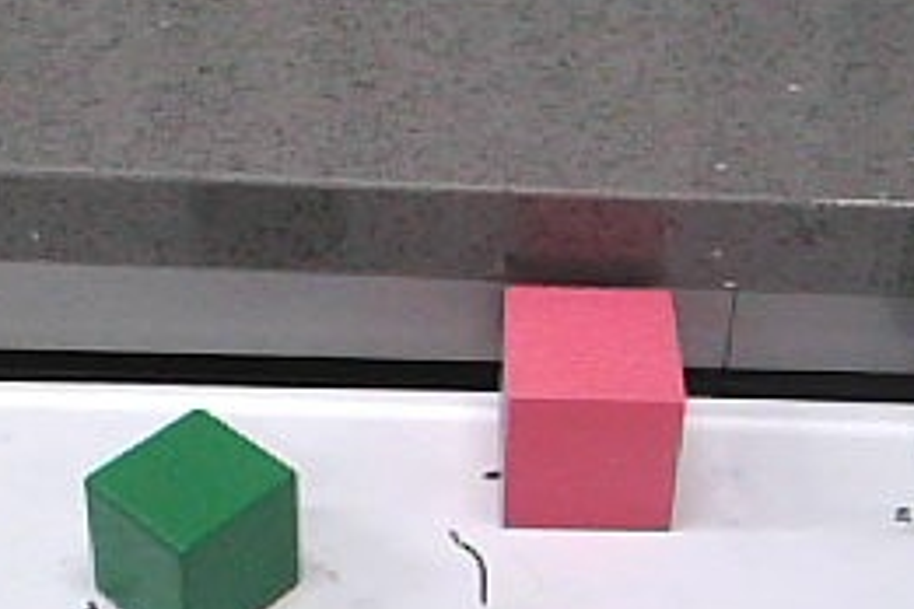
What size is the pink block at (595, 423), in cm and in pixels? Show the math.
Physical size ≈ 8.1 cm
Opposite edges: (595, 292), (595, 526)
Size in pixels = 526 - 292 = 234 px
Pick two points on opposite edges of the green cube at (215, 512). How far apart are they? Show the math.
Physical size ≈ 7.0 cm
Opposite edges: (107, 593), (281, 463)
Size in pixels = √((281 - 107)² + (593 - 463)²) = 217 px
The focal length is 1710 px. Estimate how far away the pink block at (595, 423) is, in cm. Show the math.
Depth = focal length × physical size / size in pixels = 1710 × 8.1 / 234 = 59.2 cm
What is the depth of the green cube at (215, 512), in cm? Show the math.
Depth = focal length × physical size / size in pixels = 1710 × 7.0 / 217 = 55.2 cm
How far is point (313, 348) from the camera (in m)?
0.650
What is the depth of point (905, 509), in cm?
61.1
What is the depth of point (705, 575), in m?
0.581
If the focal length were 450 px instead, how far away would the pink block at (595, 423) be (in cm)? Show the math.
Depth = focal length × physical size / size in pixels = 450 × 8.1 / 234 = 15.6 cm
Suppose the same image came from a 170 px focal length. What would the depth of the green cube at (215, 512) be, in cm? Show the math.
Depth = focal length × physical size / size in pixels = 170 × 7.0 / 217 = 5.5 cm
